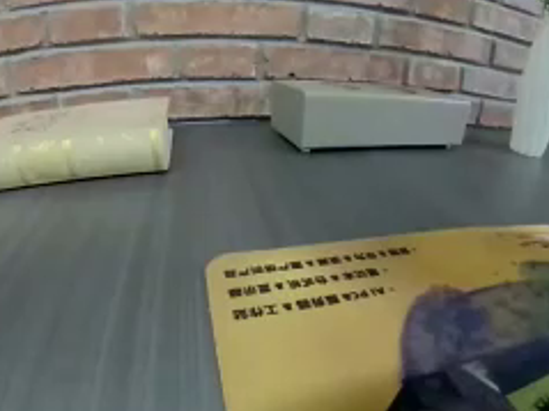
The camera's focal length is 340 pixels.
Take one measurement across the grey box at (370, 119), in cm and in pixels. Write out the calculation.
Actual span ≈ 6.9 cm
Edges: (370, 86), (370, 145)
Apparent span = 145 − 86 = 59 px
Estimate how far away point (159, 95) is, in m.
0.454
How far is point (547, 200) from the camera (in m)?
0.317
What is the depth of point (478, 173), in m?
0.368
